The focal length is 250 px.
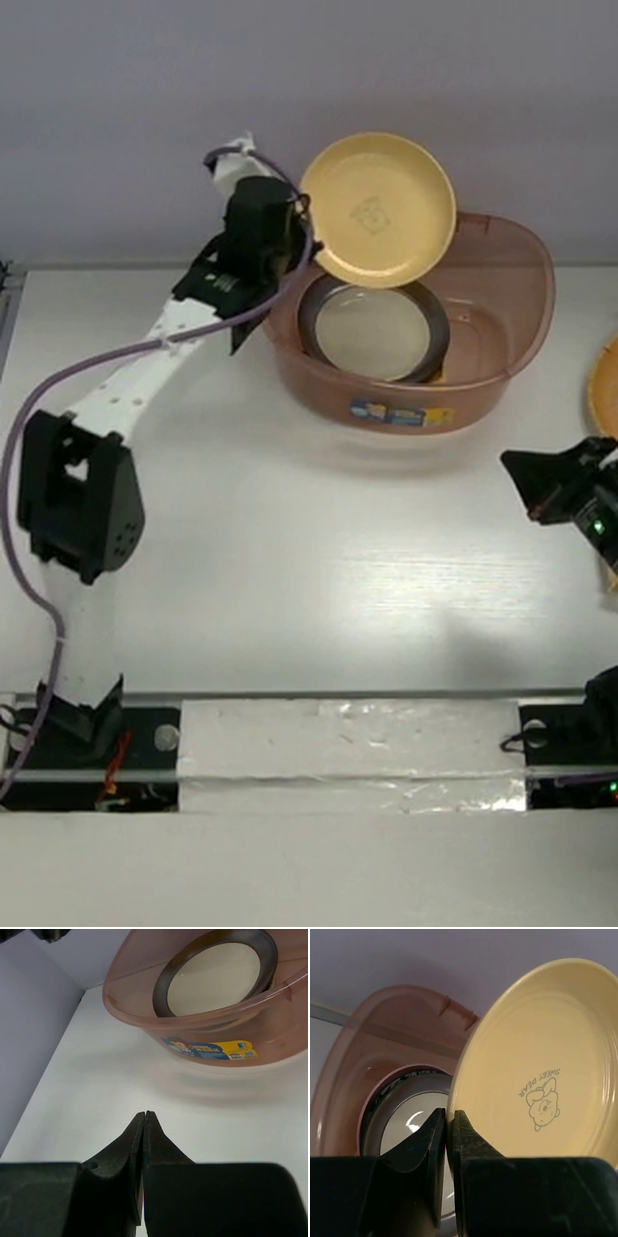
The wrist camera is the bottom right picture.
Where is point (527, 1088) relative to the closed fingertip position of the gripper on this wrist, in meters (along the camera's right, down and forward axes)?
(0.050, -0.015, 0.017)

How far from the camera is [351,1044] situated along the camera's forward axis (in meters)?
0.24

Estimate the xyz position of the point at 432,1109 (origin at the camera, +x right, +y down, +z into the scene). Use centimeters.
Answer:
(-4.6, 3.9, 36.8)

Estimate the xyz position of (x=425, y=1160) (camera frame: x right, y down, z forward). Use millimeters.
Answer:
(-12, 23, 75)

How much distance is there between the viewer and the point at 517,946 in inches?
11.65

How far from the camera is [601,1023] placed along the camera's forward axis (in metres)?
0.19

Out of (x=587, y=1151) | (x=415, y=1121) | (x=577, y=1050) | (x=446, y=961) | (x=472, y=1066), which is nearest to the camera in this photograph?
(x=472, y=1066)

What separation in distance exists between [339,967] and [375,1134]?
0.22 meters

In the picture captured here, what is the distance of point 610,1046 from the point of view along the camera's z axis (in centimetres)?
20.0

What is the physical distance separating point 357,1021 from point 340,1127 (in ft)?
0.42

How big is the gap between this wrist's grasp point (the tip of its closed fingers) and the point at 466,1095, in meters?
0.02

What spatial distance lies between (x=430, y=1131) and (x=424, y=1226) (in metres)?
0.04

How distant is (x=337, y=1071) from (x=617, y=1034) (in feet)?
0.78

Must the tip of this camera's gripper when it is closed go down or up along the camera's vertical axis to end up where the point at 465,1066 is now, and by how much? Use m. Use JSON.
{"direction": "up", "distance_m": 0.027}

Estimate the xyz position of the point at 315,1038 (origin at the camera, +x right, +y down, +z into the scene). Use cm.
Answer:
(-22.3, -6.7, 36.9)

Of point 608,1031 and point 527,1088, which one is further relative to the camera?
point 608,1031

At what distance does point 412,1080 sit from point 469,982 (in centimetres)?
15.6

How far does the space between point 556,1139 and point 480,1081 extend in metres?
0.09

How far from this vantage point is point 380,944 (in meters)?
0.29

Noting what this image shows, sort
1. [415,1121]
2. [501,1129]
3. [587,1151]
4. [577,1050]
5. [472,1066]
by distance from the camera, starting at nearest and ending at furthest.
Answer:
[472,1066] → [501,1129] → [577,1050] → [587,1151] → [415,1121]

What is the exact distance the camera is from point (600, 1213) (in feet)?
0.10

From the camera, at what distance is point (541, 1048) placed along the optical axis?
16.7 centimetres

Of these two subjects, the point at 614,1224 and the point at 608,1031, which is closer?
the point at 614,1224

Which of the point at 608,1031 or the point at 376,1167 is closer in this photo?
the point at 376,1167

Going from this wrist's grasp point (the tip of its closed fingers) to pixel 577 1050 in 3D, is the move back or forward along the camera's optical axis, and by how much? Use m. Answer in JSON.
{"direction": "forward", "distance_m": 0.037}

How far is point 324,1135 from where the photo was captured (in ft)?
0.67

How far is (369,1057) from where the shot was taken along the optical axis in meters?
0.40
